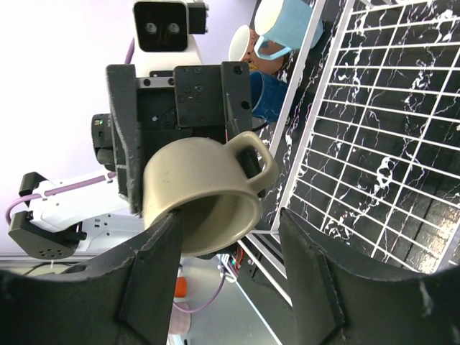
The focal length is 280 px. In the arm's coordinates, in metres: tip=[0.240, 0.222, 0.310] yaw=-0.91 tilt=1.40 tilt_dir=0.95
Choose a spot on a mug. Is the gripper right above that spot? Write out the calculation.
Mug: at (205, 192)
Going straight down, the gripper lands at: (229, 212)
Offset right in the picture ≈ 0.009 m, ignoring height (the point only appears left of the landing spot because of the viewpoint)
Offset up in the picture ≈ 0.004 m
Picture right, in the arm's axes = (cos(yaw), sin(yaw)) = (cos(-0.91), sin(-0.91)) = (0.614, -0.790)
Picture up, in the arm's axes = (-sin(yaw), cos(yaw)) = (0.790, 0.614)
Move = offset right * picture right + offset up * picture up = 0.009 * (0.614, -0.790) + 0.004 * (0.790, 0.614) = (0.009, -0.005) m
Goal = tip + move = (0.240, 0.222) + (0.009, -0.005) = (0.249, 0.217) m
Length of the move = sqrt(0.009^2 + (-0.005)^2) = 0.010 m
Lined up (within 0.02 m)? 0.010 < 0.02, so yes
